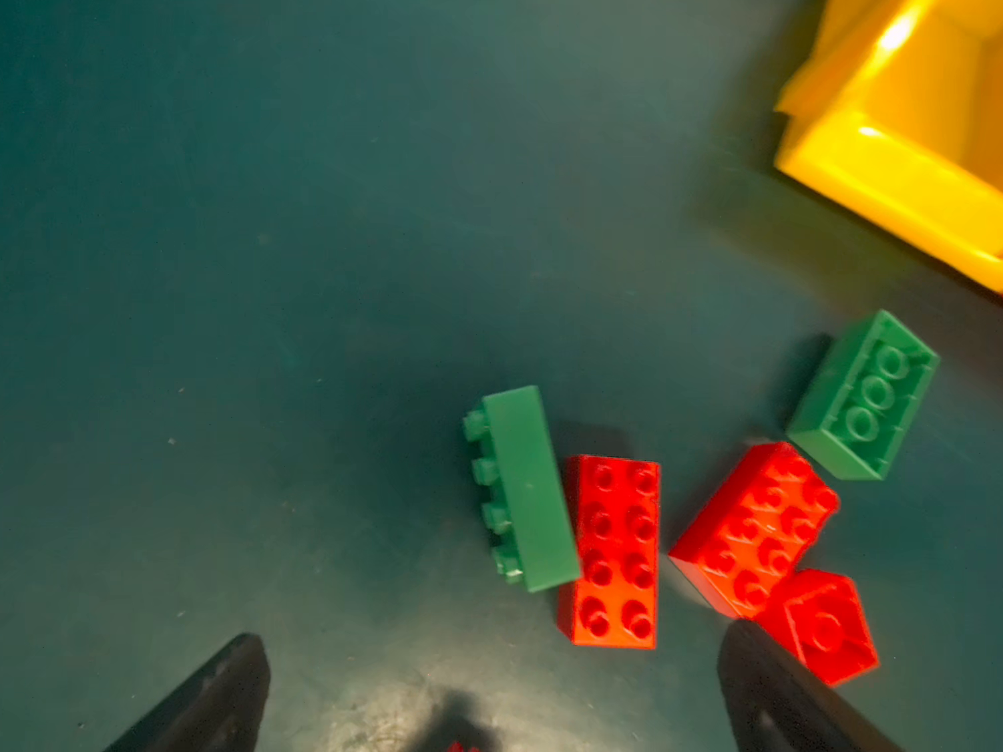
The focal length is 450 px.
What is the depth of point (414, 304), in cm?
19.0
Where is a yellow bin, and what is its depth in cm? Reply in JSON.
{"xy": [959, 96], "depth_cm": 25.4}
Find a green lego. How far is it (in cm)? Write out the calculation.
Location: (862, 399)
Opposite edges: (827, 468), (901, 324)
Span in pixels = √((901 − 827)² + (468 − 324)²) = 162 px
Real span ≈ 6.7 cm
Depth = focal length × real span / span in pixels = 450 × 6.7 / 162 = 18.6 cm
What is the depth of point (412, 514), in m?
0.176
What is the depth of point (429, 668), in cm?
16.9
